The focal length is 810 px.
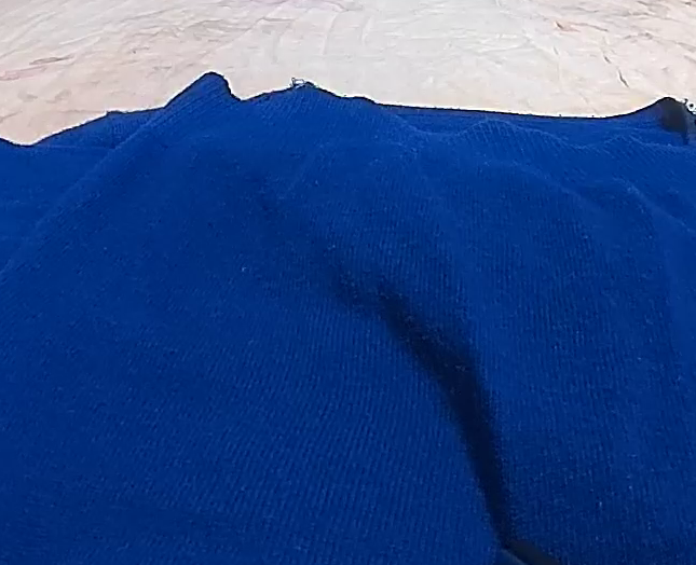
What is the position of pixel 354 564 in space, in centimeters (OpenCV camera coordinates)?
(0.2, 5.2, 14.3)

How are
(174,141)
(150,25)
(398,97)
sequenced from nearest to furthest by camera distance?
1. (174,141)
2. (398,97)
3. (150,25)

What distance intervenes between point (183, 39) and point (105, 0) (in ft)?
0.564

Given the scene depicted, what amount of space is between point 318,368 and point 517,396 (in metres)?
0.046

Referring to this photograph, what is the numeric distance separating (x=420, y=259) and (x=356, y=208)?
30mm

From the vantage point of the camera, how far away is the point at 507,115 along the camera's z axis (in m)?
0.376

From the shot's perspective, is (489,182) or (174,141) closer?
(489,182)

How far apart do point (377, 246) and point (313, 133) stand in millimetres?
86

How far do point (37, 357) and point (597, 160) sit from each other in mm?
212

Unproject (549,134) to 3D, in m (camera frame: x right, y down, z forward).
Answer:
(0.090, -0.067, 0.351)

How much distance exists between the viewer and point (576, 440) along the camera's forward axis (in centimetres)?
16.6

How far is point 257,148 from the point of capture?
275mm

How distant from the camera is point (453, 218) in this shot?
0.228m

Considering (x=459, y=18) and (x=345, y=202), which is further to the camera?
(x=459, y=18)

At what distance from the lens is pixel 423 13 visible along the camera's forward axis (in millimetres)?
569

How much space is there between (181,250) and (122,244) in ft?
0.058

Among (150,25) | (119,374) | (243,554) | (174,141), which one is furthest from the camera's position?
(150,25)

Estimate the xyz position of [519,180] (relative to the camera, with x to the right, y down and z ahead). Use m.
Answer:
(0.054, -0.032, 0.248)

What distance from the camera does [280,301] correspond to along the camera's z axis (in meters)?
0.210

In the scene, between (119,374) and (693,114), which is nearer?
(119,374)

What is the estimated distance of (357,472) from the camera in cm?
16.3

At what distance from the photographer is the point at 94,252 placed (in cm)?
22.1

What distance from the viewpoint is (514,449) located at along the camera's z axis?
0.540 feet
